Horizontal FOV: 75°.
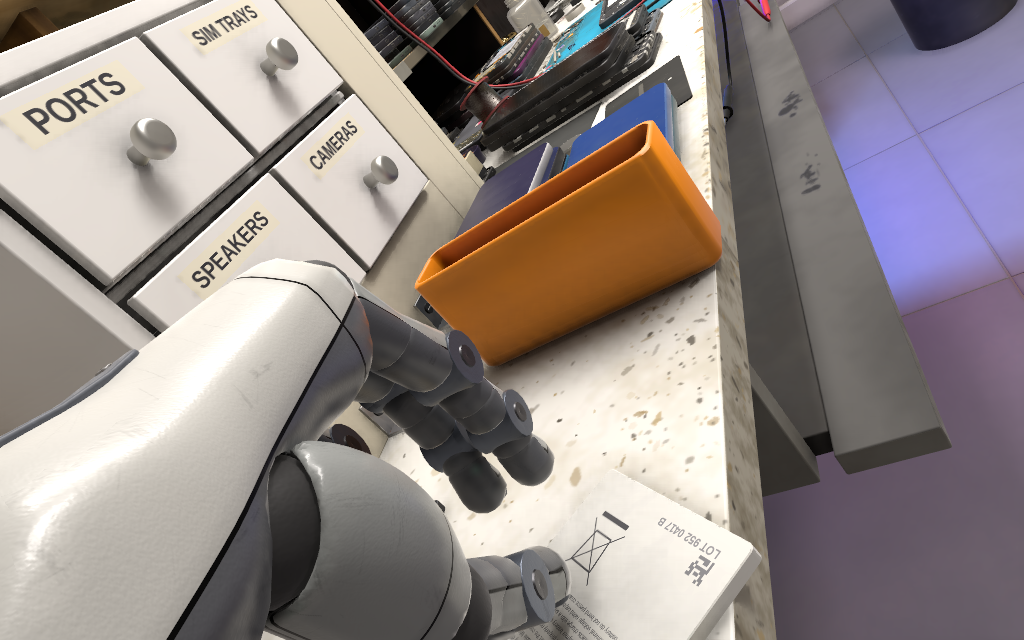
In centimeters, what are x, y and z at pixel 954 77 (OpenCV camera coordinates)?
(109.9, -60.2, 165.8)

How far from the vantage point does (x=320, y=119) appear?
46.8cm

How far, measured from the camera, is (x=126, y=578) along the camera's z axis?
0.068 meters

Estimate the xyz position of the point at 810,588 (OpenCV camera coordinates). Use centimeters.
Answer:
(43.0, 38.7, 96.1)

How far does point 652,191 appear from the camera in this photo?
0.258 m

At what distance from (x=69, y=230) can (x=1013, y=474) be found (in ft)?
3.561

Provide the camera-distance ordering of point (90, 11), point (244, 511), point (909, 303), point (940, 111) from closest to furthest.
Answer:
point (244, 511)
point (90, 11)
point (909, 303)
point (940, 111)

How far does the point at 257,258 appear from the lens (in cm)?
32.7

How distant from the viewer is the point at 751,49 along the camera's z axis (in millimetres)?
767

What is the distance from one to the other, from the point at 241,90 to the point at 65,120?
0.343 ft

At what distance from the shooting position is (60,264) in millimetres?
259

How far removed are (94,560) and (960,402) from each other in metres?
1.203

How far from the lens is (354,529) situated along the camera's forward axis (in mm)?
95

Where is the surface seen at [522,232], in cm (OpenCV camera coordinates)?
(0.4, -3.7, 28.2)

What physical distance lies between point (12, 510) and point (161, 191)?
266 millimetres

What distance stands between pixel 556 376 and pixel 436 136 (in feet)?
0.971

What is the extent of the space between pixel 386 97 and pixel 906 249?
121.8 centimetres

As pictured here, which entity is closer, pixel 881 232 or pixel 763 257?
pixel 763 257

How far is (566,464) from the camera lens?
24.3cm

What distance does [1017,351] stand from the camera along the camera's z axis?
102.1 cm

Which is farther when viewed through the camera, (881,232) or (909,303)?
(881,232)

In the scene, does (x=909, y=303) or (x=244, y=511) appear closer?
(x=244, y=511)

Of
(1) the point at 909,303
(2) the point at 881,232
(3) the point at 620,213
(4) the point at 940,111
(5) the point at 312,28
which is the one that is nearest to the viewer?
(3) the point at 620,213
